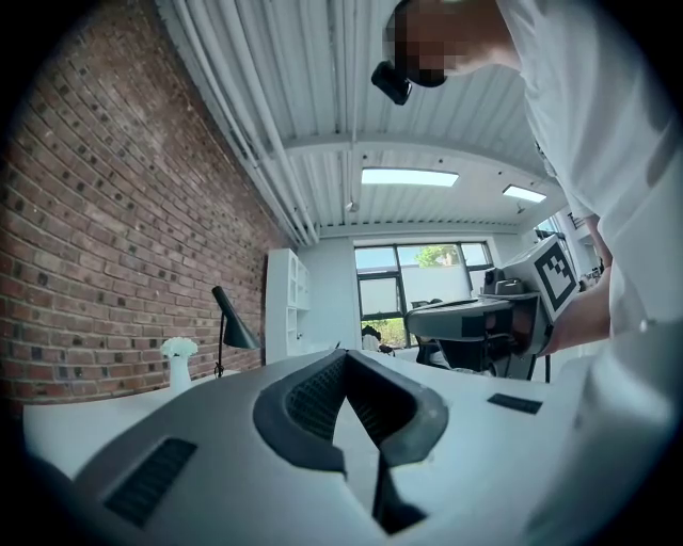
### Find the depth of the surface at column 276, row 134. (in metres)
about 1.05m

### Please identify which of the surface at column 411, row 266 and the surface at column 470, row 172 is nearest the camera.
the surface at column 470, row 172

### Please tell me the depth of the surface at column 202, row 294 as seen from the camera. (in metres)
about 0.85m

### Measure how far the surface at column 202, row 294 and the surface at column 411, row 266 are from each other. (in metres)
about 3.47m

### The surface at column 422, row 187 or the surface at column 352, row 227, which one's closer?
the surface at column 422, row 187

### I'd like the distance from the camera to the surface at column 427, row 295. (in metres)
about 3.16m

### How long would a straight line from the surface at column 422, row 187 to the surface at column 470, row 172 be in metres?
about 0.79m

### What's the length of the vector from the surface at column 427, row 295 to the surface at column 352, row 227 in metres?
about 2.12m

